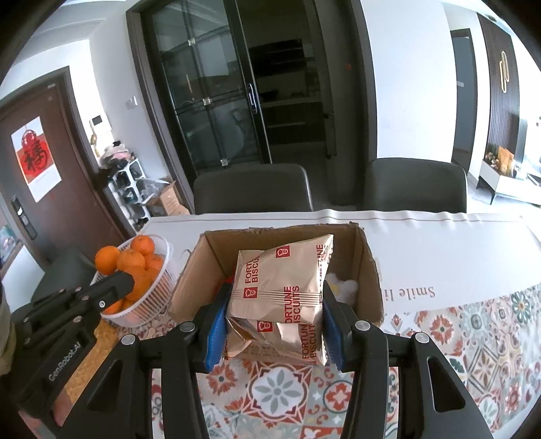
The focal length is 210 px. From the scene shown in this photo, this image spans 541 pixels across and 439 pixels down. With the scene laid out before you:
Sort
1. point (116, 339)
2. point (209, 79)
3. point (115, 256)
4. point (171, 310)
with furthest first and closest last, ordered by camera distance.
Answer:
point (209, 79)
point (115, 256)
point (116, 339)
point (171, 310)

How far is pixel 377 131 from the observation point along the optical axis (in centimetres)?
105.2

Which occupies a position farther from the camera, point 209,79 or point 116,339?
point 209,79

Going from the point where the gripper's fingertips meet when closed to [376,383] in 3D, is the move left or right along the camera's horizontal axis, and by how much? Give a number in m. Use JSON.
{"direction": "right", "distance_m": 0.029}

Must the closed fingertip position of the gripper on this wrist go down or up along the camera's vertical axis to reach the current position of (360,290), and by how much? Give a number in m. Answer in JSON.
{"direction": "down", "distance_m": 0.043}

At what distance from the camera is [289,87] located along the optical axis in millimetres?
2601

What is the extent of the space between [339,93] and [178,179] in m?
1.427

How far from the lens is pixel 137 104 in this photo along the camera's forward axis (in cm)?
115.9

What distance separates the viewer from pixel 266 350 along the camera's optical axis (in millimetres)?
226

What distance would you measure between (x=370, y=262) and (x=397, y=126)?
1.222 meters

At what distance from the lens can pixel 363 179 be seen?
152.2cm

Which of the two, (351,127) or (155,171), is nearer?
(351,127)

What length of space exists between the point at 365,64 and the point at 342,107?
0.418 m

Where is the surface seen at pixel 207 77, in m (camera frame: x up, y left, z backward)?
(1.078, 0.459, -1.094)

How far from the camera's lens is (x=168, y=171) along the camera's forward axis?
5.093ft

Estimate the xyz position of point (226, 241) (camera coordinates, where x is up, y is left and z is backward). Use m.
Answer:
(-0.013, 0.072, -0.315)

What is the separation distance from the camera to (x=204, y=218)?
0.636 metres

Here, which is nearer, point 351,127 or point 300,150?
point 351,127

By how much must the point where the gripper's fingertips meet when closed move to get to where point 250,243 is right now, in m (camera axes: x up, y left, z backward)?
(0.020, 0.036, -0.182)

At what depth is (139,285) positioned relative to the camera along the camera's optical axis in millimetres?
326

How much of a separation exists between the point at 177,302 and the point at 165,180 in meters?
1.685

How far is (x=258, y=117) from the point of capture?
1245 millimetres

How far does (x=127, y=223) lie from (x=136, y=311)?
1.830 metres

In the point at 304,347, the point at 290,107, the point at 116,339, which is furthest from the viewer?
the point at 290,107

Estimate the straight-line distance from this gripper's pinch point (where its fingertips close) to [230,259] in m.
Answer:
0.222

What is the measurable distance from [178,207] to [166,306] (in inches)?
59.41

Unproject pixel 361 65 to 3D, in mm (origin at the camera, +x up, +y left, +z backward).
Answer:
(986, -516, -848)
